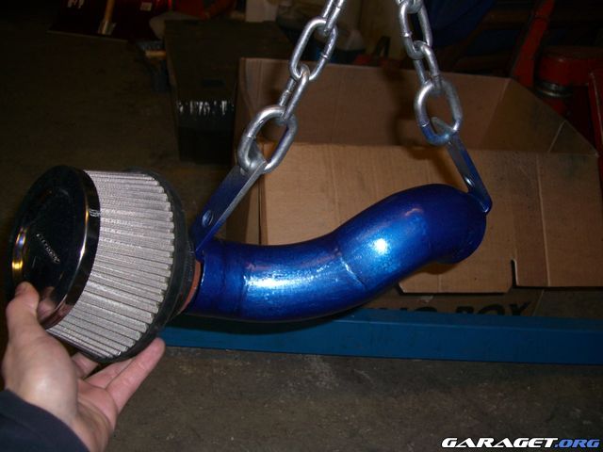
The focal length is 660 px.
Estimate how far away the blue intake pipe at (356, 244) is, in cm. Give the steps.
Opposite edges: (192, 297), (485, 221)
Physical span ≈ 27.7 cm
Apparent span = √((485 - 192)² + (297 - 221)²) = 303 px
Depth = focal length · physical span / apparent span = 660 · 27.7 / 303 = 60.3 cm
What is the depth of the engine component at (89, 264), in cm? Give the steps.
Opposite edges: (101, 171), (101, 363)
Physical span ≈ 15.5 cm
Apparent span = 363 - 171 = 192 px
Depth = focal length · physical span / apparent span = 660 · 15.5 / 192 = 53.3 cm
